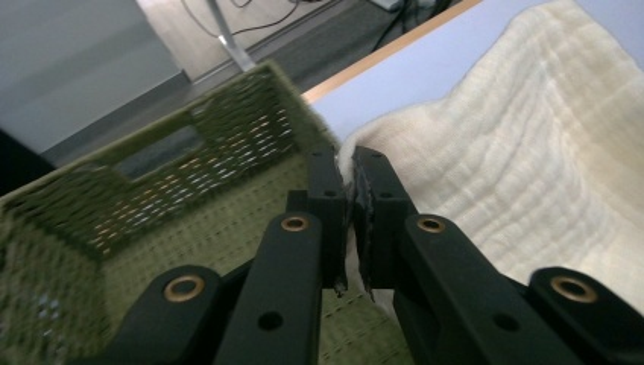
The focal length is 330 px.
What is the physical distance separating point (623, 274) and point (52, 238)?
464mm

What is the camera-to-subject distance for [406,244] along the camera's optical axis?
0.073 m

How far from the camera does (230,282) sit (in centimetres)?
7.0

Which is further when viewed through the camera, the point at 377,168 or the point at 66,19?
the point at 66,19

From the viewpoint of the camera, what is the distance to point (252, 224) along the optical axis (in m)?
0.339

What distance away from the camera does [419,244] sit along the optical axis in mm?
68

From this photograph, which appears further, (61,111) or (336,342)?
(61,111)

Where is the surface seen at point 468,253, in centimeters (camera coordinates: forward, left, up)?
(6.5, -2.9, -1.4)

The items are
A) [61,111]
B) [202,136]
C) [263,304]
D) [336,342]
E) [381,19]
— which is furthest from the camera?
[381,19]

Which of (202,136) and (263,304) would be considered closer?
(263,304)

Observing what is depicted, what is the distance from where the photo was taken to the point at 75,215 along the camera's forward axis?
1.016ft

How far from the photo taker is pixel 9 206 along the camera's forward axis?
27.1 cm

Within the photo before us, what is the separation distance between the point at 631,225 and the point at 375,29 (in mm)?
1567

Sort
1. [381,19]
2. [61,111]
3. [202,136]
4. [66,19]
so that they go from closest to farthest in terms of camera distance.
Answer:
[202,136], [66,19], [61,111], [381,19]

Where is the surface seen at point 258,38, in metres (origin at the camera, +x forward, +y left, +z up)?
(1.719, 0.331, 0.752)

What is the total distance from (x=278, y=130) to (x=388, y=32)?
4.631 ft

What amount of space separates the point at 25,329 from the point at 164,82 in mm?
1514

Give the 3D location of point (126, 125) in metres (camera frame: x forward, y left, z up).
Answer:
(1.553, 0.926, 0.271)

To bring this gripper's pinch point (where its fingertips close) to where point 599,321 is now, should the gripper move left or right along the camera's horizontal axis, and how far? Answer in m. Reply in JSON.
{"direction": "right", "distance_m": 0.034}

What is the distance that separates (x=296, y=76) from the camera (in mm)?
1505

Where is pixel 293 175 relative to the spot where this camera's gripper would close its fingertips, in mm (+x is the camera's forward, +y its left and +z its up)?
(251, 41, 10)

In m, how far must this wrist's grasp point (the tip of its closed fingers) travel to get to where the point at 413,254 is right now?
0.046

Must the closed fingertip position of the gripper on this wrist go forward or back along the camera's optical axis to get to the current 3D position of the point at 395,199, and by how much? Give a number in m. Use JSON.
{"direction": "back", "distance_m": 0.031}

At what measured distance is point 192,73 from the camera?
1625 mm

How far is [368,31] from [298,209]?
170.2cm

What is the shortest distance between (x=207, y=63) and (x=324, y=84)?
140.2 centimetres

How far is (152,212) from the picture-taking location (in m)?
0.354
